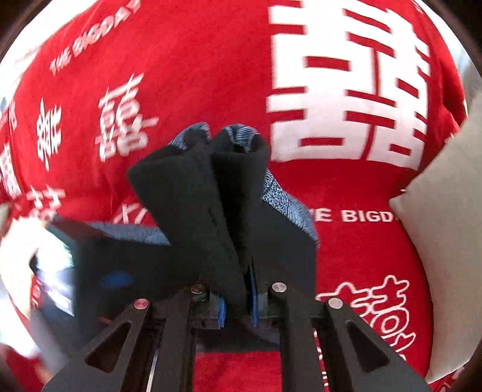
Point (212, 81) is how far from the camera, in meters? Roughly is fine. Answer: 0.22 m
what is distance between point (388, 239) and point (347, 172)
Give it in meters. Roughly is fine. Answer: 0.14 m
What's the depth to the red blanket at (210, 75), in meters? Roughly is fine. Answer: 0.21 m
I need to know if point (388, 239) is closer than 0.6 m to the camera. Reply YES or NO. Answer: YES
depth from camera for point (320, 322)
Give it in meters. Roughly is fine. Answer: 0.06 m
So which is further, point (129, 148) or point (214, 66)? Answer: Point (129, 148)
Please report the distance between the lens and point (347, 172). Give it in meters. Roughly is fine. Answer: 0.28 m
At what distance from the camera does point (133, 136) appear, in meters? Roughly is fine. Answer: 0.27 m
